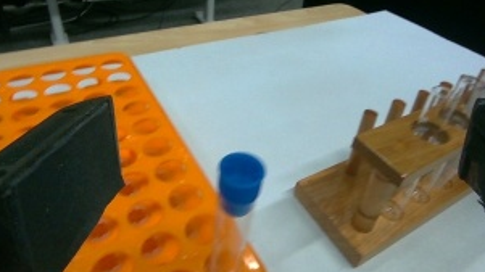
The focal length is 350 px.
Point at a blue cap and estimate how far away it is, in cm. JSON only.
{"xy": [240, 168], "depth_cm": 12.2}
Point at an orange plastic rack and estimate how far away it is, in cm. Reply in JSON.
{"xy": [145, 250], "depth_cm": 17.0}
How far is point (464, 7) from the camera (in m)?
0.992
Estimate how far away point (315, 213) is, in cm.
24.7
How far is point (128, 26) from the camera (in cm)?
182.7
